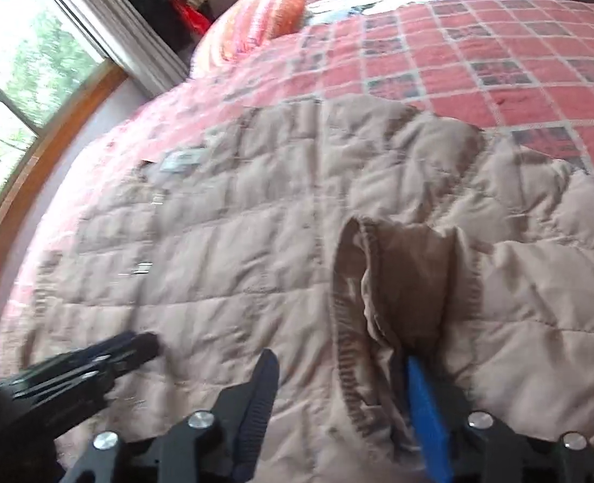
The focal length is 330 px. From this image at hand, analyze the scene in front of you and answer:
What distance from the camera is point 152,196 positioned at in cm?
37.5

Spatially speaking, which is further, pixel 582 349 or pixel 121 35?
pixel 121 35

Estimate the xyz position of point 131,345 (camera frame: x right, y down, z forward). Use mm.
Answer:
(-120, 69, 205)

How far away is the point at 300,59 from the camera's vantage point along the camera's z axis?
1.295ft

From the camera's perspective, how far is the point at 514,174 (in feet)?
0.544

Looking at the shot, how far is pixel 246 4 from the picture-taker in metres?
1.246

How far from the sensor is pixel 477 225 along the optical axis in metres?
0.161

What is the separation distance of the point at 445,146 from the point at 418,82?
94mm

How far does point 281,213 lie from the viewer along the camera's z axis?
9.55 inches

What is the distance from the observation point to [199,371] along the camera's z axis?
0.679ft

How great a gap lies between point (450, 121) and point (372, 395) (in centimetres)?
19.9

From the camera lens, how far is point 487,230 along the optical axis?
157mm

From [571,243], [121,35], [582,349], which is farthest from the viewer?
[121,35]

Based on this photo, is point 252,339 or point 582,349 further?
point 252,339

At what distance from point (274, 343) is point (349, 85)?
0.251 meters

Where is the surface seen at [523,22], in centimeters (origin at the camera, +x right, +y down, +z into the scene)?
(24.6, -26.9, 25.2)

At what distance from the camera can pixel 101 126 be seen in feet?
5.290

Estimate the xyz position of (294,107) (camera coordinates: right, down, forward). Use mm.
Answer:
(-6, -139, 321)

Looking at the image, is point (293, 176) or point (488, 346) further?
point (293, 176)

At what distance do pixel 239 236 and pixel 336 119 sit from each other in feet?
0.430

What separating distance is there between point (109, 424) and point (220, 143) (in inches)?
12.03

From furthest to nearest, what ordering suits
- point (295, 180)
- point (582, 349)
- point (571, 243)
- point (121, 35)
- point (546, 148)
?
point (121, 35)
point (295, 180)
point (546, 148)
point (571, 243)
point (582, 349)

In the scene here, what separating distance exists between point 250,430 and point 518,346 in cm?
11.5
